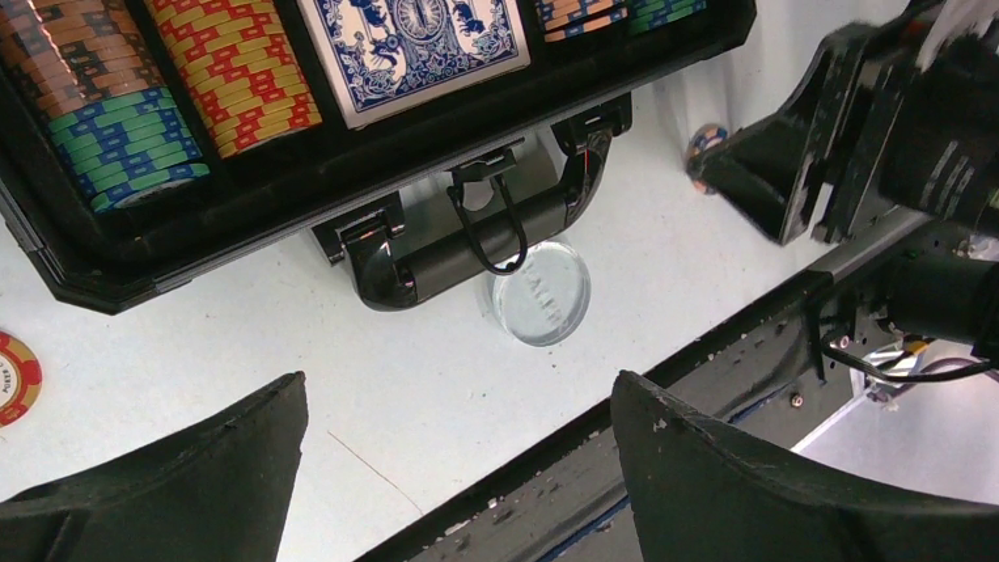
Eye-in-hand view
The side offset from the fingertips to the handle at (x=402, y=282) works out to 2.5 cm to the left.
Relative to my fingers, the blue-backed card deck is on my left.
